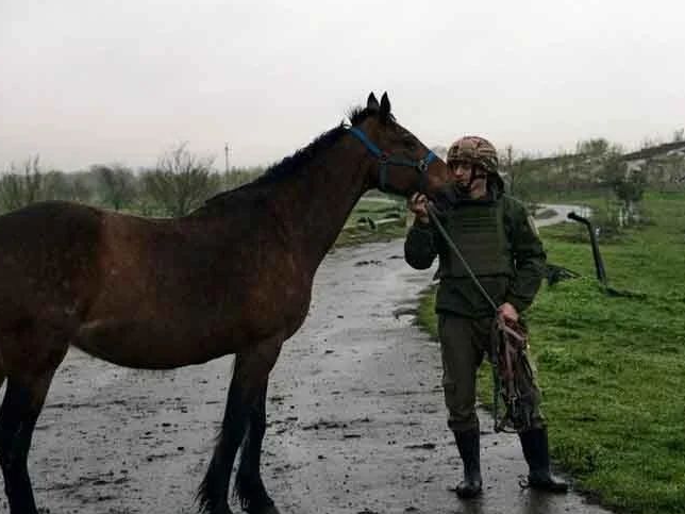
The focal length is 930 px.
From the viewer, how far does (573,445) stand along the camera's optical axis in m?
7.21

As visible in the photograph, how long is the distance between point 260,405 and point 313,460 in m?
1.41

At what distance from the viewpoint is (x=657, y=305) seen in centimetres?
1767

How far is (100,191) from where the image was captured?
60136 millimetres

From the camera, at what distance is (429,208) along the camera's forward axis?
6.20 meters

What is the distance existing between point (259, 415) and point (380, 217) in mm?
39570

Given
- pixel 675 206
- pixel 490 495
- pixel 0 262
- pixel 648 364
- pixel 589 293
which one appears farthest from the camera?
pixel 675 206

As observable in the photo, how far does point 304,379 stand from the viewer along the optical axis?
10688mm

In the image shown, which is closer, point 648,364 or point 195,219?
point 195,219

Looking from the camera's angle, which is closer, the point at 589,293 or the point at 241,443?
the point at 241,443

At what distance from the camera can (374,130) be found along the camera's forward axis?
20.9 ft

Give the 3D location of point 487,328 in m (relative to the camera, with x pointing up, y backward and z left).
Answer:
(-0.48, -6.28, -0.98)

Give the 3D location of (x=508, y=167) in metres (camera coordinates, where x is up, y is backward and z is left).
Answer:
(6.63, -68.77, -12.34)

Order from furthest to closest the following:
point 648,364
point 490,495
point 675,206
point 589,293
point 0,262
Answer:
point 675,206
point 589,293
point 648,364
point 490,495
point 0,262

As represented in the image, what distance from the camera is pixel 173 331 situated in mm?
5565

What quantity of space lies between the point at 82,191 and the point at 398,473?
2132 inches

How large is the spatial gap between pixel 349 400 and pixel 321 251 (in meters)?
3.54

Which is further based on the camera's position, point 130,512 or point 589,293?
point 589,293

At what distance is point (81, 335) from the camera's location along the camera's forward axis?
5.38 m

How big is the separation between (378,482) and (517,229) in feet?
6.63

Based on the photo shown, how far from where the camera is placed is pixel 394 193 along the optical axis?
255 inches

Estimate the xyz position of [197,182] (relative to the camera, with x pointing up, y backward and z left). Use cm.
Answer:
(300, -3849, 584)

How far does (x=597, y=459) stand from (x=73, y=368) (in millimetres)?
7363
